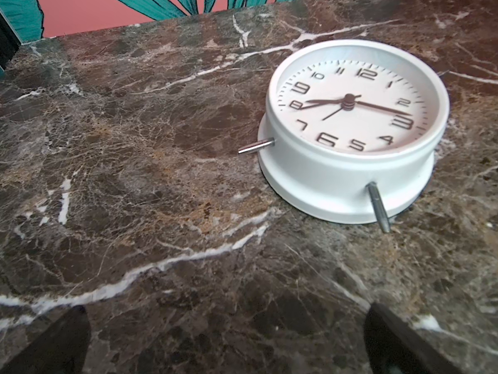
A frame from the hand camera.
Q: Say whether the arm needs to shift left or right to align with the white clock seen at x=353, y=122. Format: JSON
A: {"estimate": "right"}
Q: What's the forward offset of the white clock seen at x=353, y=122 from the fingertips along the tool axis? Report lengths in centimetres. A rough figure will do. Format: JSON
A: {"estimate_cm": 10}
